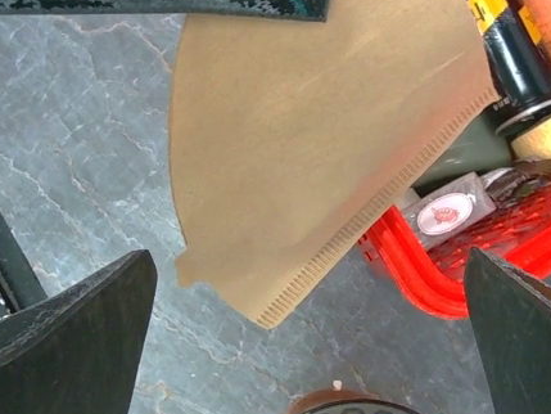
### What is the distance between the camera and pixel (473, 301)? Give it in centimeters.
Approximately 14.1 cm

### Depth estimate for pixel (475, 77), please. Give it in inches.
Approximately 5.6 in

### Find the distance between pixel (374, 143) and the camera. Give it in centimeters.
Approximately 14.7 cm

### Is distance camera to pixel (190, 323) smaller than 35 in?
Yes

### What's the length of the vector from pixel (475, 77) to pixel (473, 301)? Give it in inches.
Approximately 2.3 in

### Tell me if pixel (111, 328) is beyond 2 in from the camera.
Yes

